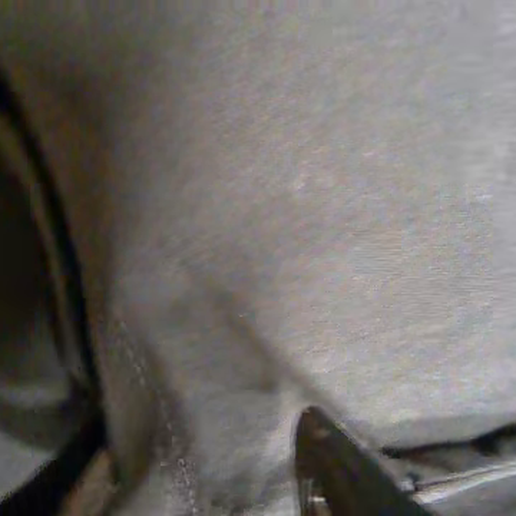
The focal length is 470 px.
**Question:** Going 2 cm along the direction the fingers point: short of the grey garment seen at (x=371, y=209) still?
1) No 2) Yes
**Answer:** 2) Yes

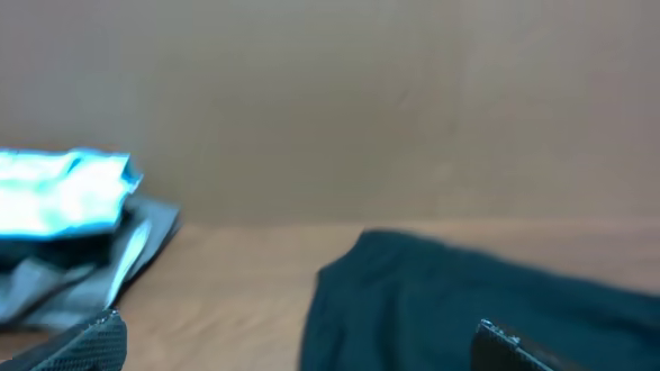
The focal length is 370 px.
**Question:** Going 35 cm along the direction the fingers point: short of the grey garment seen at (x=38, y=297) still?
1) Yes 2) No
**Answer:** 2) No

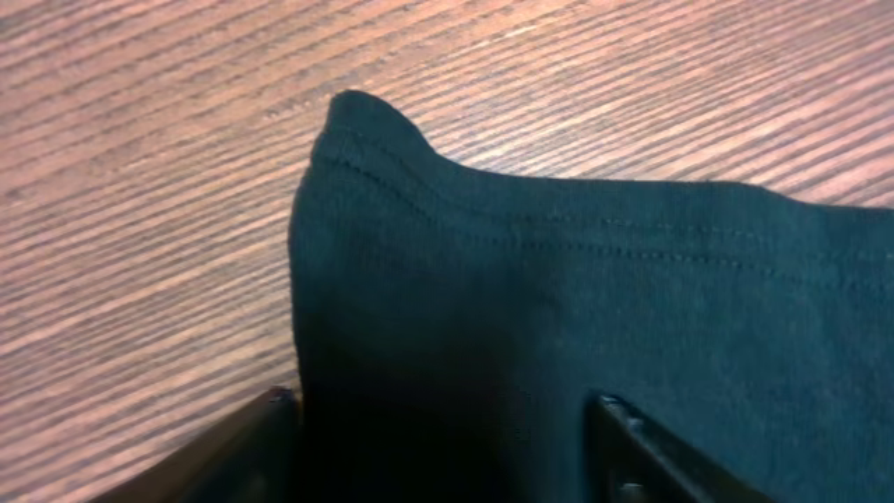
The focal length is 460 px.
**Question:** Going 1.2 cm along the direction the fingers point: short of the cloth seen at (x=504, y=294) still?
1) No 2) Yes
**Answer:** 2) Yes

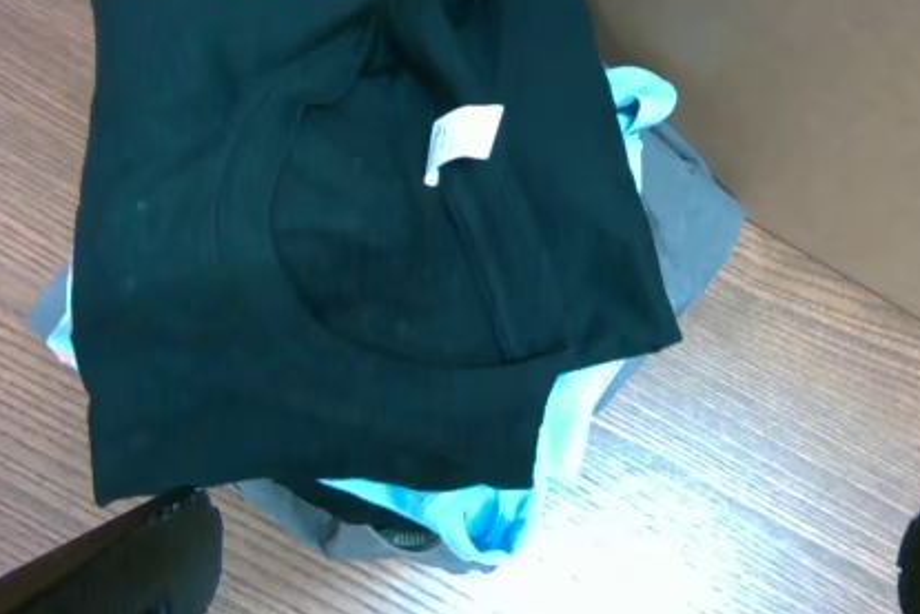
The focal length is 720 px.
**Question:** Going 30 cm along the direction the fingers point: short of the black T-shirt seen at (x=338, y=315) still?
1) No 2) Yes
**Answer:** 1) No

